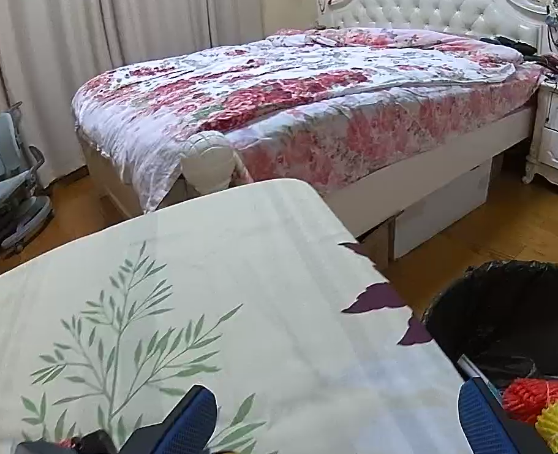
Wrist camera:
1. Pick the nearer of pixel (x=517, y=130) and pixel (x=41, y=234).
pixel (x=517, y=130)
2. What is the direct line distance between pixel (x=183, y=132) and pixel (x=517, y=130) in centimetres? Digits only.
148.6
3. What's the z-distance of pixel (x=179, y=237) from the camera in centimetres? Digits only.
35.9
4. what is distance of pixel (x=51, y=145) to the camera
Use centimetres. Digits only.
243.1
